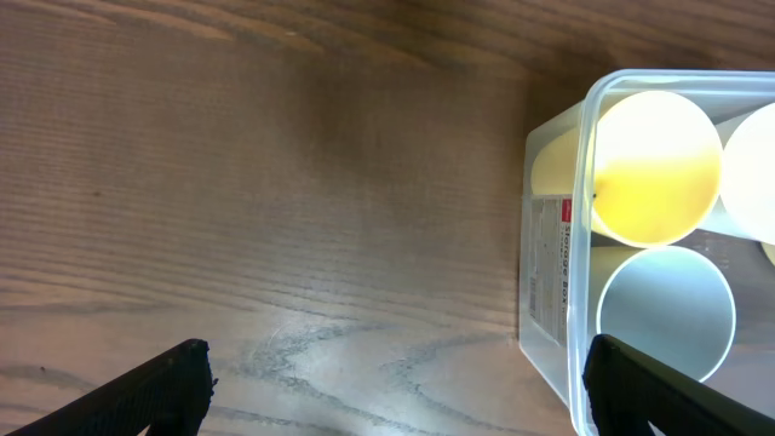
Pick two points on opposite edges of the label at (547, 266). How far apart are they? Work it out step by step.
Physical size: about 8.2 cm
Opposite edges: (545, 331), (551, 197)
Size in pixels = sqrt((551 - 545)^2 + (331 - 197)^2) = 134 px
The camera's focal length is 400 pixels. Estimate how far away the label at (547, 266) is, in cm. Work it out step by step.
Depth = focal length * physical size / size in pixels = 400 * 8.2 / 134 = 24.5 cm
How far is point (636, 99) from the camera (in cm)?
19.3
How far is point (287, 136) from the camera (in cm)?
26.5
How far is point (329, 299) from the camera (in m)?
0.273
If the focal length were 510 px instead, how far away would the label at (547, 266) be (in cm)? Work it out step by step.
Depth = focal length * physical size / size in pixels = 510 * 8.2 / 134 = 31.2 cm
